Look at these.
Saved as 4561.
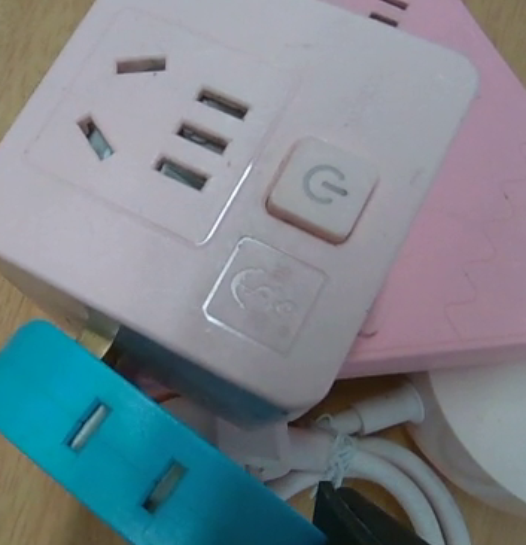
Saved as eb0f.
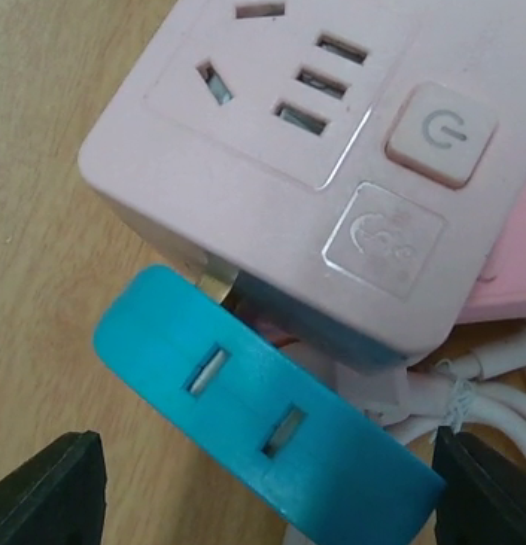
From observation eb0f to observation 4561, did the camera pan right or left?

right

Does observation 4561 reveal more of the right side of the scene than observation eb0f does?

yes

